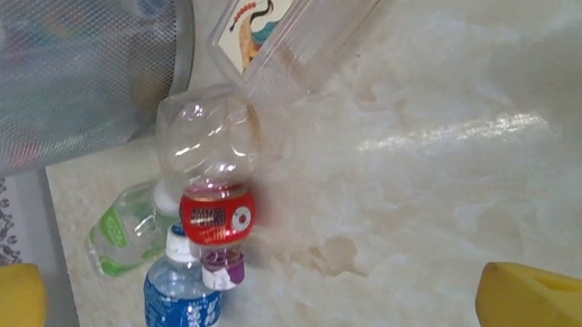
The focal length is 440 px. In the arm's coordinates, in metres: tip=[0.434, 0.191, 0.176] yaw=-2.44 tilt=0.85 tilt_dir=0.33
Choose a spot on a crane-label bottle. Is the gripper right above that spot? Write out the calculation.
Crane-label bottle: at (286, 12)
Where the gripper would land: (513, 150)
Offset right in the image ≈ -0.087 m
Offset up in the image ≈ 0.064 m
Image right, in the arm's axes = (cos(yaw), sin(yaw)) = (cos(-2.44), sin(-2.44)) = (-0.764, -0.645)
Image up, in the arm's axes = (-sin(yaw), cos(yaw)) = (0.645, -0.764)
Move = offset right × image right + offset up × image up = -0.087 × (-0.764, -0.645) + 0.064 × (0.645, -0.764) = (0.108, 0.007) m
Goal = tip + move = (0.434, 0.191) + (0.108, 0.007) = (0.542, 0.198) m
Length of the move = √(0.108² + 0.007²) = 0.108 m
Lined up (within 0.02 m)? 0.108 ≥ 0.02, so no
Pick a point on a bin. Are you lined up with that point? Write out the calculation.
Bin: at (12, 12)
Where the gripper would land: (513, 150)
Offset right in the image ≈ -0.234 m
Offset up in the image ≈ 0.068 m
Image right, in the arm's axes = (cos(yaw), sin(yaw)) = (cos(-2.44), sin(-2.44)) = (-0.764, -0.645)
Image up, in the arm's axes = (-sin(yaw), cos(yaw)) = (0.645, -0.764)
Move = offset right × image right + offset up × image up = -0.234 × (-0.764, -0.645) + 0.068 × (0.645, -0.764) = (0.223, 0.099) m
Goal = tip + move = (0.434, 0.191) + (0.223, 0.099) = (0.657, 0.290) m
Length of the move = √(0.223² + 0.099²) = 0.244 m
Lined up (within 0.02 m)? 0.244 ≥ 0.02, so no
